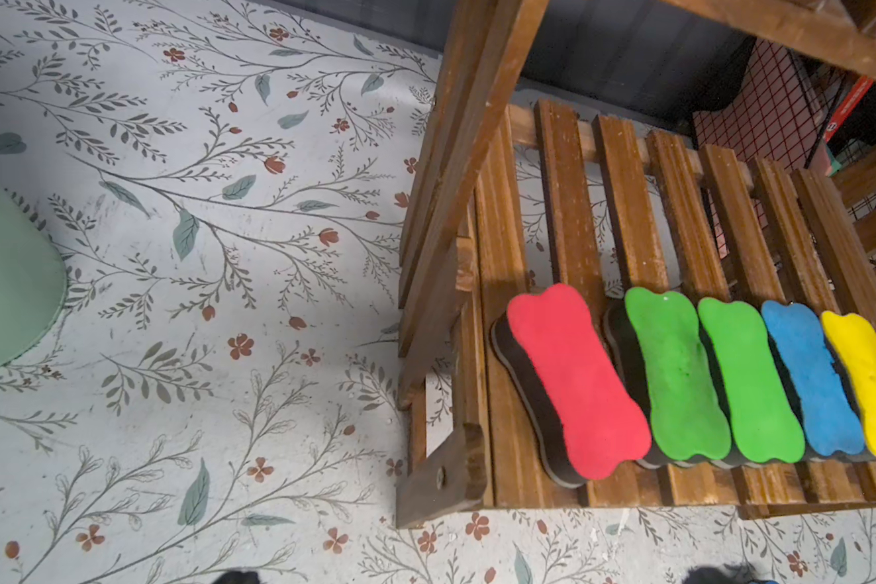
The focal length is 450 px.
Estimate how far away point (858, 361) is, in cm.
21.5
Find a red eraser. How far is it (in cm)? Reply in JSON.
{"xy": [551, 324], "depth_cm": 17.1}
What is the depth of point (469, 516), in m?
0.300
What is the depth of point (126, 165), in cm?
32.4
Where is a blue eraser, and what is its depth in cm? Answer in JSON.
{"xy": [829, 420], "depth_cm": 19.4}
